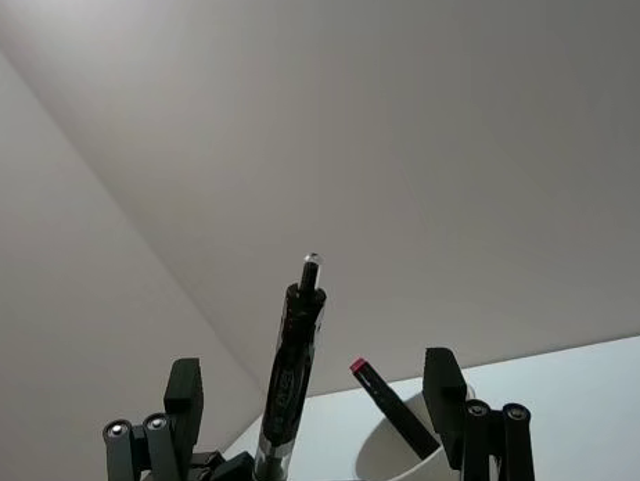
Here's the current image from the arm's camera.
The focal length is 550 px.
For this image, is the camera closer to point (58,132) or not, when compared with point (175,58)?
No
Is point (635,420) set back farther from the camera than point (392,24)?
No
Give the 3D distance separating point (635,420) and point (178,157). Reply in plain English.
Between point (635,420) and point (178,157), the distance is 622 mm.
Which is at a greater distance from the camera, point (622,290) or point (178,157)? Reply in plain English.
Of the pair point (622,290) and point (178,157), the one farther out is point (178,157).
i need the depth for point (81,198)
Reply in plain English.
The distance between the lens and point (81,198) is 904 mm.
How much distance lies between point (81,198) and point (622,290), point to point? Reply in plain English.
The actual distance between point (81,198) and point (622,290) is close to 799 mm.
